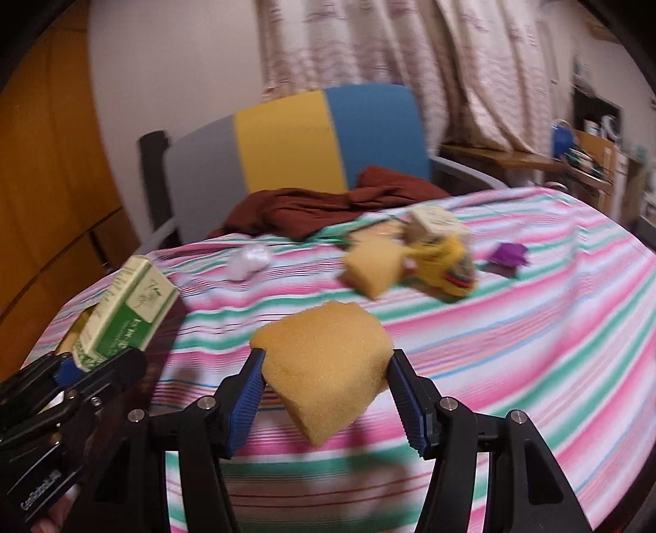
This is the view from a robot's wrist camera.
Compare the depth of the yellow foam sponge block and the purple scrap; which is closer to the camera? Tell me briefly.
Pretty sure it's the yellow foam sponge block.
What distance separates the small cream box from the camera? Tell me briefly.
11.2 inches from the camera.
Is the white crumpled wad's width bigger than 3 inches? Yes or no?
no
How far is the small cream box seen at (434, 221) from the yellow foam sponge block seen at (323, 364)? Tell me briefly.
It comes to 10.0 inches.
